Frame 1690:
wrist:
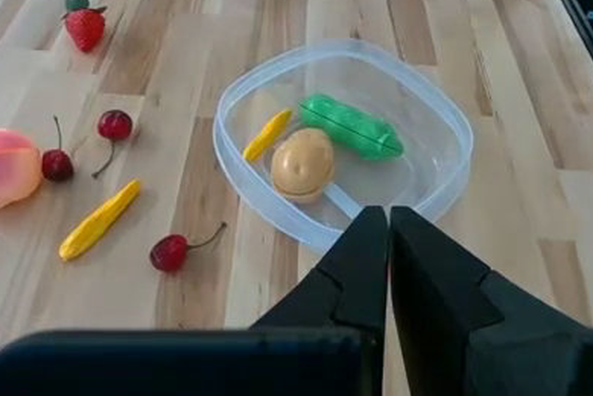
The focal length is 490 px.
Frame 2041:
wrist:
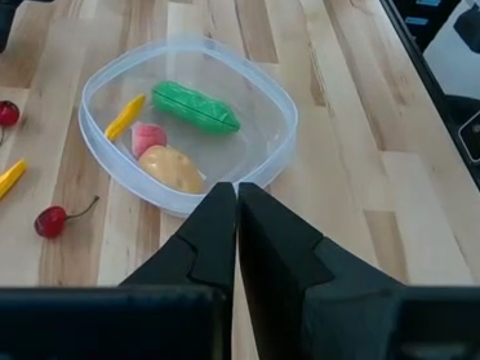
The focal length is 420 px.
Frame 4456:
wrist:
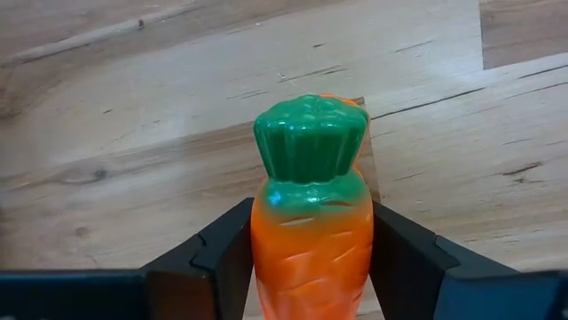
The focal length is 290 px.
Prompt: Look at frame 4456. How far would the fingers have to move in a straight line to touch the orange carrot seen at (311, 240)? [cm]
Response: 3.1

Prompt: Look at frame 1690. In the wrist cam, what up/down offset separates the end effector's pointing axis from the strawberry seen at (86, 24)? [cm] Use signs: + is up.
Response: 1.0

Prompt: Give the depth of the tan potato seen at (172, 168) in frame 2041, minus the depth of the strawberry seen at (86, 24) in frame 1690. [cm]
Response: -7.4

